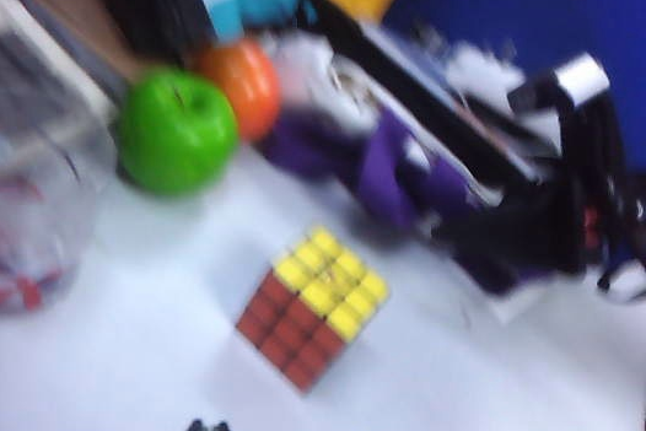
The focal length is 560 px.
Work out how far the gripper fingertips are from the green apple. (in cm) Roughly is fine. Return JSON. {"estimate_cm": 27}
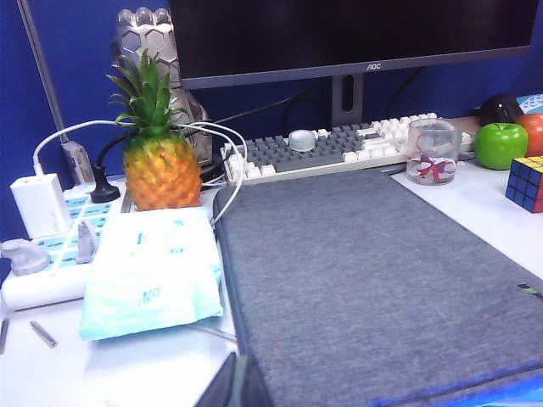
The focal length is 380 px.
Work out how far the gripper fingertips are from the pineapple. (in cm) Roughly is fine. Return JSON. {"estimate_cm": 44}
